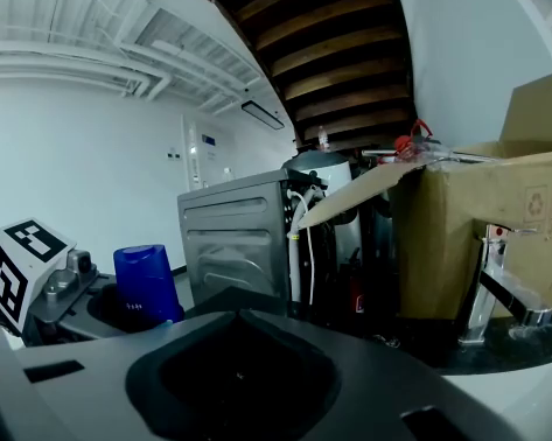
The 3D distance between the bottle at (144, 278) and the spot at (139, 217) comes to 76.7 inches.
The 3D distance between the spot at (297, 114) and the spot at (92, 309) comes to 85.5 inches.
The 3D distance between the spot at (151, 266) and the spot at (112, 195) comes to 75.2 inches.
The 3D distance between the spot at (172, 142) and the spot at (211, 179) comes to 30.7 inches.
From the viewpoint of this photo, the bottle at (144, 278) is 4.6 inches away.
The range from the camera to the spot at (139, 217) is 60.3 inches.
